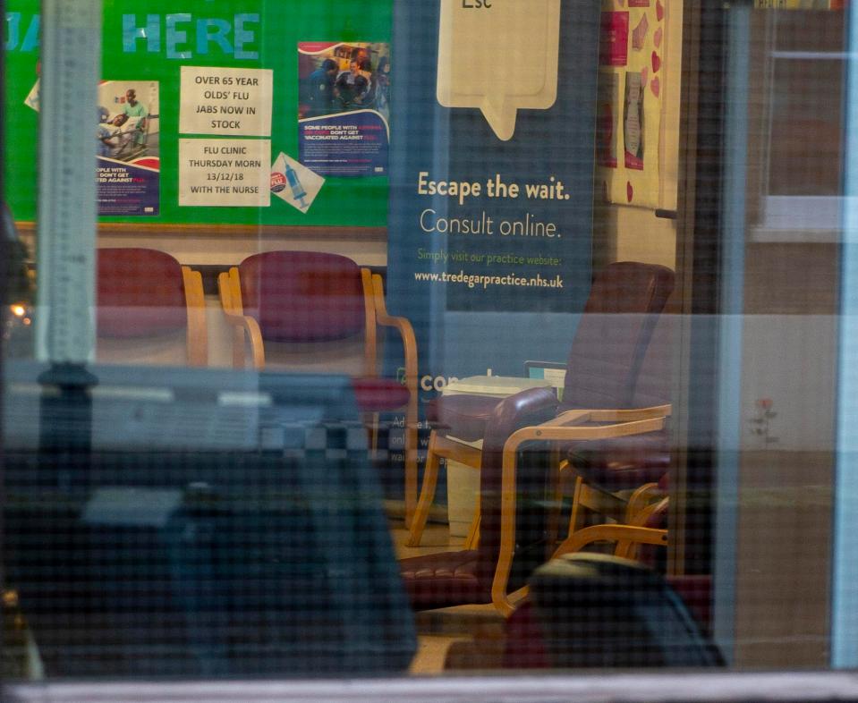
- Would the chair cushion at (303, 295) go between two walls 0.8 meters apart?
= yes
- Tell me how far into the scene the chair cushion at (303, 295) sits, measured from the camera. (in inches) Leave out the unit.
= 195.9
